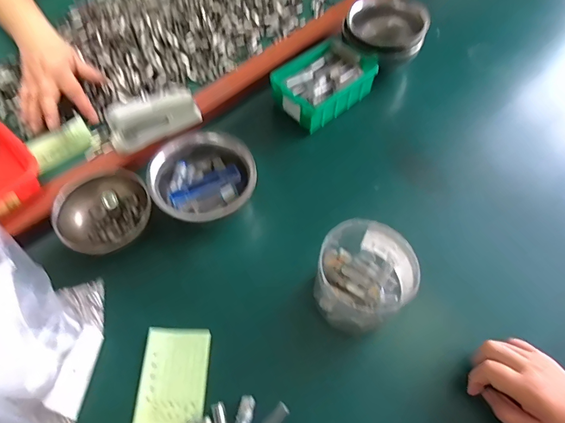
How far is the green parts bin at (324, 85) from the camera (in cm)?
59.4
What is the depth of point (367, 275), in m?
0.393
